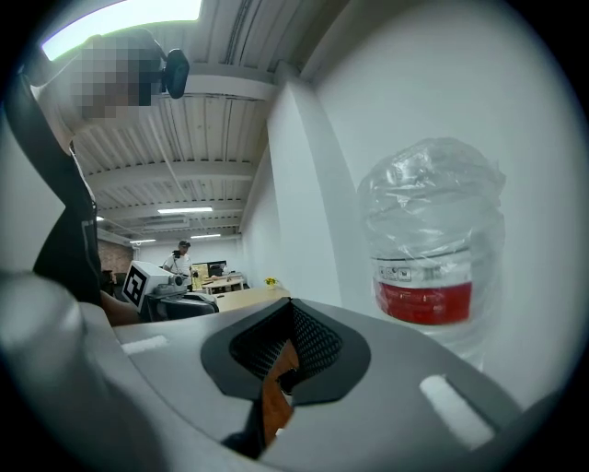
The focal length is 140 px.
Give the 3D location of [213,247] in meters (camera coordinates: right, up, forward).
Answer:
(-2.563, -0.516, 4.073)

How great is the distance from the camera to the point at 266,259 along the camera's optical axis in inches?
82.91

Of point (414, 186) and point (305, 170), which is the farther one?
point (305, 170)

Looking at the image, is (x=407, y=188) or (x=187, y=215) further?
(x=187, y=215)

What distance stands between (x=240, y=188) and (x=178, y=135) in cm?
184.1

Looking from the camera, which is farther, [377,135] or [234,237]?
[234,237]

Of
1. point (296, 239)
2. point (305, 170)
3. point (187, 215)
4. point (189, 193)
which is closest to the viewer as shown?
point (305, 170)

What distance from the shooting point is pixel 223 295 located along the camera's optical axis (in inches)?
61.67

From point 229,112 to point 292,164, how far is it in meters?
1.415

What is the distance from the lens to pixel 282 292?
4.855ft

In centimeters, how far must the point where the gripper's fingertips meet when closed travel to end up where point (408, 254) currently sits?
16.4

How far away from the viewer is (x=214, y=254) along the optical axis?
4057 mm

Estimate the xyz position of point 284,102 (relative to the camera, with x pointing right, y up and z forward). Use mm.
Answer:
(-62, 921, 788)

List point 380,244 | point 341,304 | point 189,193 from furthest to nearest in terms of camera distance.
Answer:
point 189,193, point 341,304, point 380,244

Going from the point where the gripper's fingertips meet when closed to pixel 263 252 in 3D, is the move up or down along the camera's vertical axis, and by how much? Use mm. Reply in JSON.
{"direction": "down", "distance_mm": 283}

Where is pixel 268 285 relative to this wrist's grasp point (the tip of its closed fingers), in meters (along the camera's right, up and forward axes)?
(-0.318, -0.644, 1.611)

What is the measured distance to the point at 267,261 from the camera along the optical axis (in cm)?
208.5

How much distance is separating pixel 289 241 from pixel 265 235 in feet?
3.968

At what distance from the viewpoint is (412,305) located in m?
0.141

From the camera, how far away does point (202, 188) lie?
273.9 cm

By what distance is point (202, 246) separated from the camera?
3.919 metres

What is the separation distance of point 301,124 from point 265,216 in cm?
145.1

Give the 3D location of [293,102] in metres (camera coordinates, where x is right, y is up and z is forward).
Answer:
(-0.002, 0.805, 0.690)

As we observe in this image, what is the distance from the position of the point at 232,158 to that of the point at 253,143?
1.571 ft

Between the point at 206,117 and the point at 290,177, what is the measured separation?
158.9cm

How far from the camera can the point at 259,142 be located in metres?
1.824

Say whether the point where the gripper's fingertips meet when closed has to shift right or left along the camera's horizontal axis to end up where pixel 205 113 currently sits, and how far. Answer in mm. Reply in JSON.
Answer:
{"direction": "left", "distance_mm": 1059}
